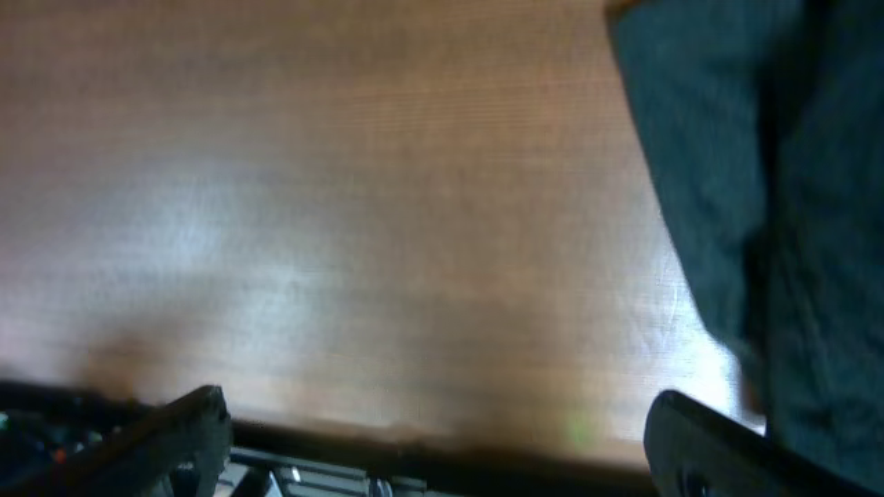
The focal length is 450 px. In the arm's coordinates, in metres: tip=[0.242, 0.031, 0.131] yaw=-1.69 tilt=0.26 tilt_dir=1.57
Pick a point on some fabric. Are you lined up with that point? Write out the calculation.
Fabric: pixel (753, 73)
Going straight down, the gripper lands at: (514, 192)
Error right in the picture ≈ 0.086 m
Error up in the picture ≈ 0.059 m
Picture right, in the arm's axes = (cos(yaw), sin(yaw)) = (cos(-1.69), sin(-1.69)) = (-0.119, -0.993)
Picture up, in the arm's axes = (-sin(yaw), cos(yaw)) = (0.993, -0.119)
Move = error right × picture right + error up × picture up = 0.086 × (-0.119, -0.993) + 0.059 × (0.993, -0.119) = (0.048, -0.092) m
Target = tip + move = (0.242, 0.031) + (0.048, -0.092) = (0.290, -0.061) m
Distance to move = √(0.048² + (-0.092)²) = 0.104 m
Lined up (within 0.02 m)? 0.104 ≥ 0.02, so no
